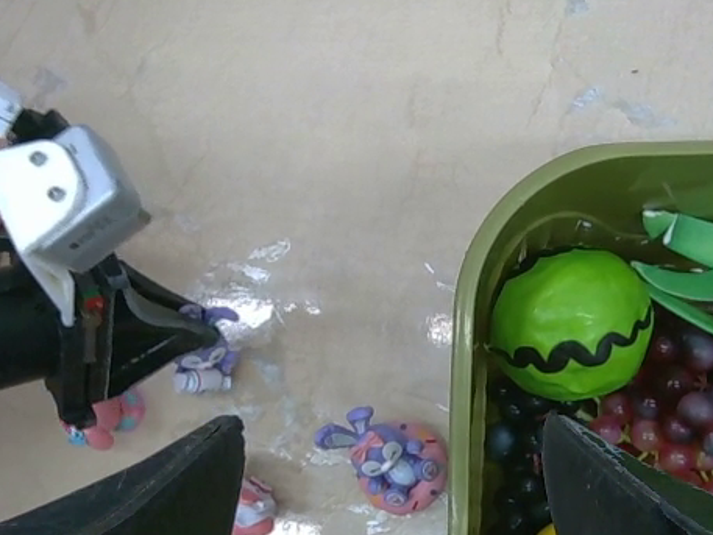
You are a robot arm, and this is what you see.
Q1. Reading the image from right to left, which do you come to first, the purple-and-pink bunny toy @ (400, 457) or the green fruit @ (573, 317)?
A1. The green fruit.

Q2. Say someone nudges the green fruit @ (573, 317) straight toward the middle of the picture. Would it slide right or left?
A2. Left.

